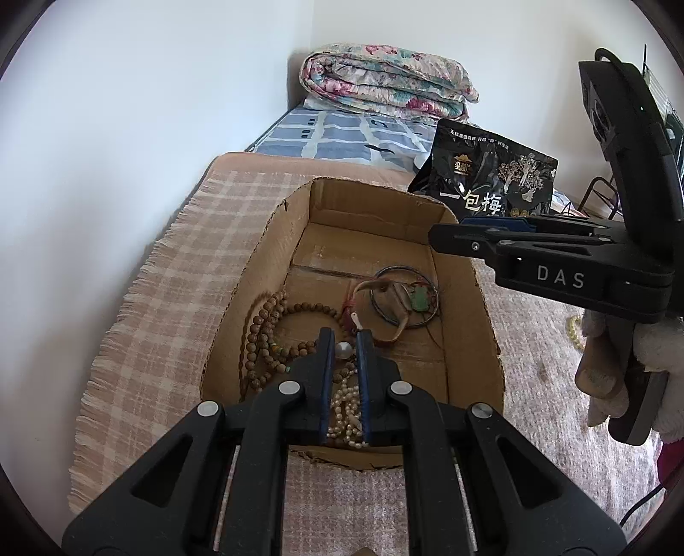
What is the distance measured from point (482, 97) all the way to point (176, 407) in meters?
1.825

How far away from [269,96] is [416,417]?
848 millimetres

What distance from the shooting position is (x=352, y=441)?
145 mm

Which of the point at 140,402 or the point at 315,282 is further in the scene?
the point at 315,282

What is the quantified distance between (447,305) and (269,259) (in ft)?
0.543

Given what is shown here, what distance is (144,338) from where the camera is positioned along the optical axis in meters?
0.181

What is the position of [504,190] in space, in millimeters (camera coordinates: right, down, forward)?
(234, -115, 320)

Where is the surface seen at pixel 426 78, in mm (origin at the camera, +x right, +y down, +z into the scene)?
(324, -746, 790)

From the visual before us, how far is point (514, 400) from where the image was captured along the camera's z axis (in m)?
0.180

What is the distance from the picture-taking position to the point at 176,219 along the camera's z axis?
0.299 m

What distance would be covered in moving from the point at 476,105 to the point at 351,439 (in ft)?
5.741

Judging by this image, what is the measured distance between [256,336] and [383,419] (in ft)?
0.454

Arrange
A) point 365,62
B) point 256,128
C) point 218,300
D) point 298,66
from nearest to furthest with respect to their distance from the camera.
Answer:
point 218,300, point 256,128, point 365,62, point 298,66

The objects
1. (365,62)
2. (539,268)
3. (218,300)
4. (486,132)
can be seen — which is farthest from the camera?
(365,62)

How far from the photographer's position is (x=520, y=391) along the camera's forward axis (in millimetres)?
186

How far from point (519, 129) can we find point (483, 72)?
1.538 ft

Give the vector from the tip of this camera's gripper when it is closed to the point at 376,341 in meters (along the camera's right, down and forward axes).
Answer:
(0.027, 0.024, 0.079)

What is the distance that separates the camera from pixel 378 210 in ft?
0.985

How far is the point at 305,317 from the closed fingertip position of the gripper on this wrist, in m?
0.098

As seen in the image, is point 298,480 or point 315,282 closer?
point 298,480

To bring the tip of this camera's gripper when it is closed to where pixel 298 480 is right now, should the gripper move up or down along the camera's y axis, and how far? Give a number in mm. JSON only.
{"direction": "down", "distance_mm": 106}

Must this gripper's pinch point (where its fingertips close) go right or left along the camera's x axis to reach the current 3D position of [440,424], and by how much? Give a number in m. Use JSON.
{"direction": "right", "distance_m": 0.026}

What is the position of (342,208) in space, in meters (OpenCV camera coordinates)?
(-0.001, -0.072, 0.305)

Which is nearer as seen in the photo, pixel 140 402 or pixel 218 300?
pixel 140 402

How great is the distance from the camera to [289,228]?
0.258 meters

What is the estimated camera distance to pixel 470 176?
0.305 metres

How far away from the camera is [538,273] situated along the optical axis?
7.8 centimetres
